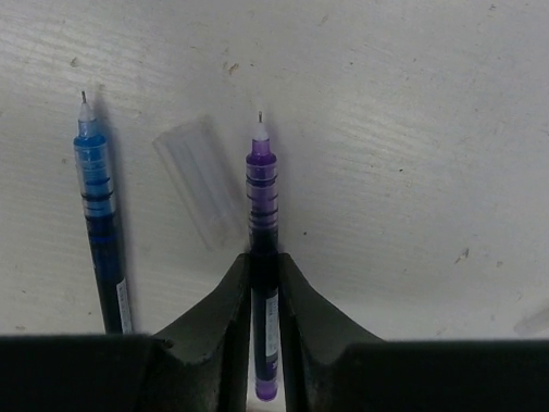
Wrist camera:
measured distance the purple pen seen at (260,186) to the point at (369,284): 6.0 cm
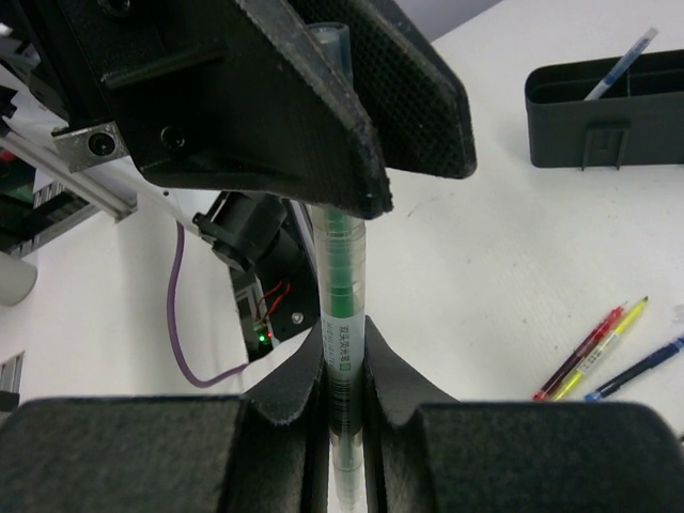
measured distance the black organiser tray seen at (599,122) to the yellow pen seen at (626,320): 18.5 cm
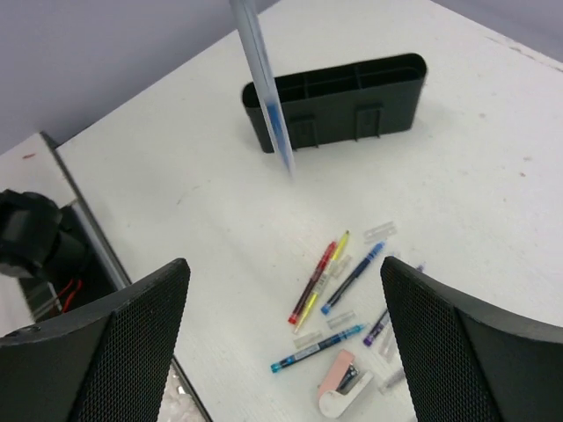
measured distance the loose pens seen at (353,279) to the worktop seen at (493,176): 23.7 cm
